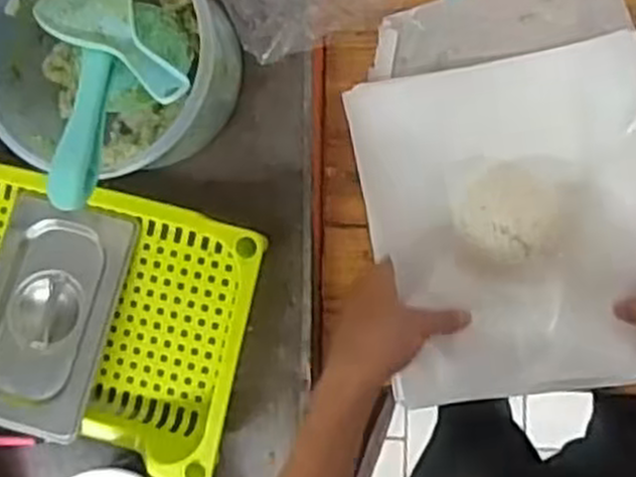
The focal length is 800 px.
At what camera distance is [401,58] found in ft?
2.208

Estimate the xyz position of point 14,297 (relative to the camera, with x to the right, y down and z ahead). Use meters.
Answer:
(-0.245, 0.045, 0.663)

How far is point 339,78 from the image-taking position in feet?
2.248

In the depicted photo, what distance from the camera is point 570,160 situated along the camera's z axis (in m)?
0.635

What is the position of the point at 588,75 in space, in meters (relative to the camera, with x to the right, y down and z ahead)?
(0.221, -0.133, 0.639)

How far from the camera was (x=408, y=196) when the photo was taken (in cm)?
66.5

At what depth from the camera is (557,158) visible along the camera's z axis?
624 millimetres

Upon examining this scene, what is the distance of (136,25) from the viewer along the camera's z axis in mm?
576

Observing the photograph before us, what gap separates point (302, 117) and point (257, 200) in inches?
3.09

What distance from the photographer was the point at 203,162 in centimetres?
66.0

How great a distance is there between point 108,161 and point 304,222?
0.162 m

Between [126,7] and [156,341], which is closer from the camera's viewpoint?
[126,7]

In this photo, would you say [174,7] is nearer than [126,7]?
No

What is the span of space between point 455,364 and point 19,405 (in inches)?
13.67

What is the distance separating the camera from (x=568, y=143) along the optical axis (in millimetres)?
643

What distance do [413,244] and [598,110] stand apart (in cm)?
18.6

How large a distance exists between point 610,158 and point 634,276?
9.4cm

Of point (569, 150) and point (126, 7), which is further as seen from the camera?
point (569, 150)

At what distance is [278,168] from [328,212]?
0.246 feet

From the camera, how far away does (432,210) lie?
2.182 ft

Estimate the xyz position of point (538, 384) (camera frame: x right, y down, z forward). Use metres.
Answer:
(0.179, 0.116, 0.669)
